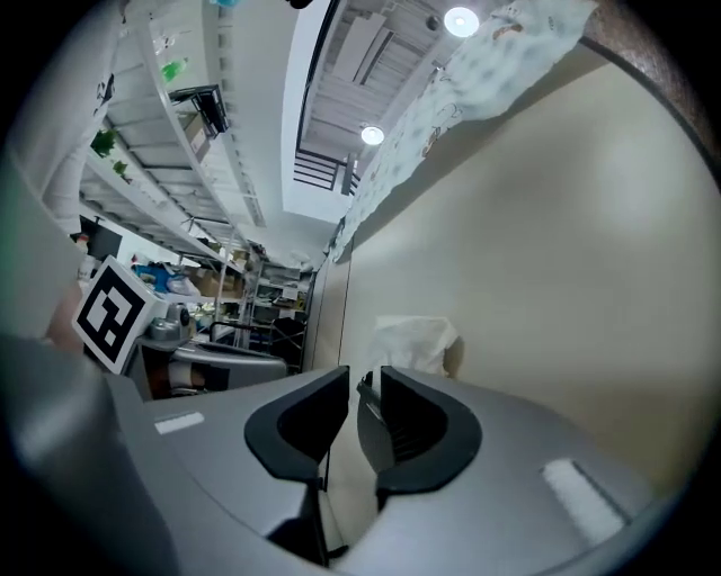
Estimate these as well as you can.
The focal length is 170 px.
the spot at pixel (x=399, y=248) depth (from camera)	38.9 cm
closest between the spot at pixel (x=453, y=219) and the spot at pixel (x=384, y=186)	the spot at pixel (x=453, y=219)
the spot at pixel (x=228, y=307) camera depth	223.0 cm
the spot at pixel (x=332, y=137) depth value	351.1 cm
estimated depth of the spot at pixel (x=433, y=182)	29.5 cm
